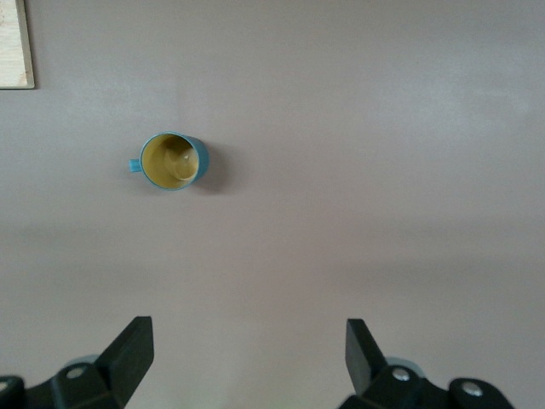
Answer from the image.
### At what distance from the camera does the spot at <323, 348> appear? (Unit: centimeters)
61.6 cm

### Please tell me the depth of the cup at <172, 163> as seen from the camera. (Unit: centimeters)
55.3 cm

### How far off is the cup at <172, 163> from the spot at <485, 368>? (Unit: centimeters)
69.3 cm

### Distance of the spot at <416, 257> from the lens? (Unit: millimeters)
582 mm

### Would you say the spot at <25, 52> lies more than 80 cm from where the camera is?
no

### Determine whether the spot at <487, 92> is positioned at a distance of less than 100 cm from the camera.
yes

